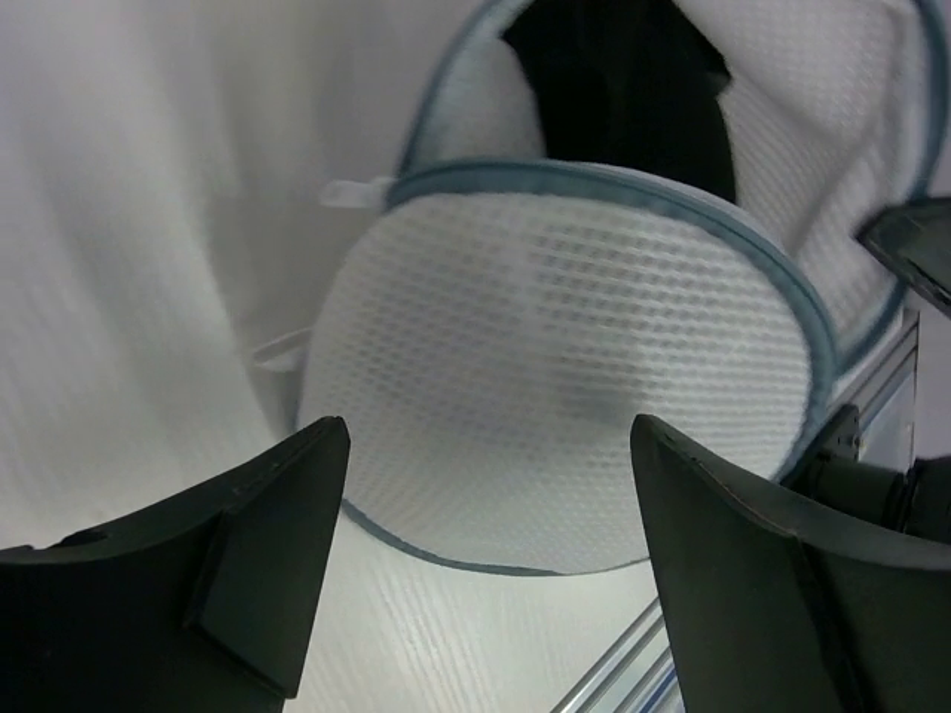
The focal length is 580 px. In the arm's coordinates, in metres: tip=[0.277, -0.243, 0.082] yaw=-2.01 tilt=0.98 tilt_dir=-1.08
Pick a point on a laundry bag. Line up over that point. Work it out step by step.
Laundry bag: at (532, 297)
Where the gripper would land: (453, 421)
Gap right in the image ≈ 0.005 m
Gap up in the image ≈ 0.034 m
Image right, in the arm's axes = (cos(yaw), sin(yaw)) = (cos(-2.01), sin(-2.01)) = (-0.425, -0.905)
Image up, in the arm's axes = (-sin(yaw), cos(yaw)) = (0.905, -0.425)
Move = gap right * image right + gap up * image up = 0.005 * (-0.425, -0.905) + 0.034 * (0.905, -0.425) = (0.029, -0.019) m
New position = tip + move = (0.277, -0.243) + (0.029, -0.019) = (0.306, -0.262) m
Distance to move = sqrt(0.029^2 + (-0.019)^2) = 0.035 m
Lined up already (within 0.02 m)? 0.035 >= 0.02, so no
